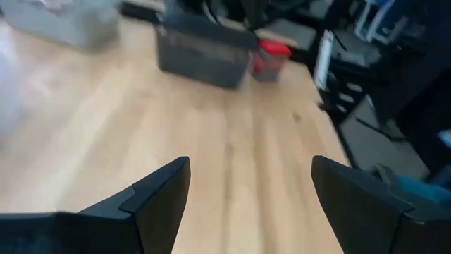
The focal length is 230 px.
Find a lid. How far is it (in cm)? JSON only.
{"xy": [273, 46], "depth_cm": 50.1}
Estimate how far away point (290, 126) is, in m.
0.452
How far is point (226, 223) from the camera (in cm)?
28.0
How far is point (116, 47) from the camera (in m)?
0.486
